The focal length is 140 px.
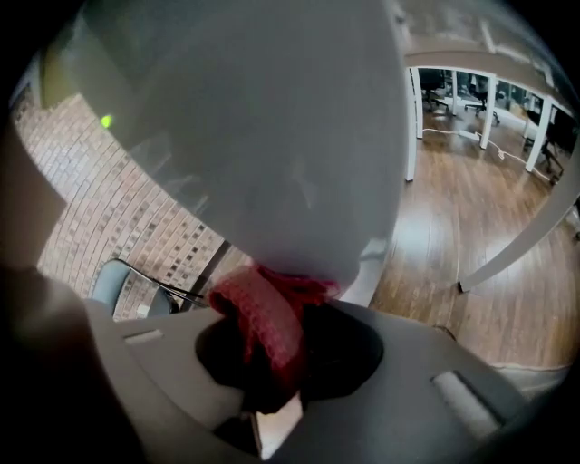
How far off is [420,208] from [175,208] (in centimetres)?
157.3

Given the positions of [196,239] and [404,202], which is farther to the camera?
[196,239]

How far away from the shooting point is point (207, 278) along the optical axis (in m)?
1.06

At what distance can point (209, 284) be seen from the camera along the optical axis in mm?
1012

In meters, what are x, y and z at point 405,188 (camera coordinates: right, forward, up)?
(0.731, 0.724, 0.257)

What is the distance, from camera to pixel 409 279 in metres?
0.47

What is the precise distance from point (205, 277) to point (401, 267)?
140.0cm

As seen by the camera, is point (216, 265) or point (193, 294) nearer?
point (193, 294)

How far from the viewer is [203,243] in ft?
3.27

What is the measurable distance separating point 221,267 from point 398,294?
121.7cm

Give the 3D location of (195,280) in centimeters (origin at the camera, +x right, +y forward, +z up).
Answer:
(-83.4, 97.9, -44.4)

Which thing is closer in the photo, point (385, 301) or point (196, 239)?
point (385, 301)

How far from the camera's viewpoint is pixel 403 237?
58.1 cm

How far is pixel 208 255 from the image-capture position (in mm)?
1047

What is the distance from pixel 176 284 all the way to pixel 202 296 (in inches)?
9.47

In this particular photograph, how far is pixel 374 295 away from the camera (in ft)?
1.66

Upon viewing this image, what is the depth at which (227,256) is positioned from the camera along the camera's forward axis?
111.2cm

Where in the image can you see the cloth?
[262,317]
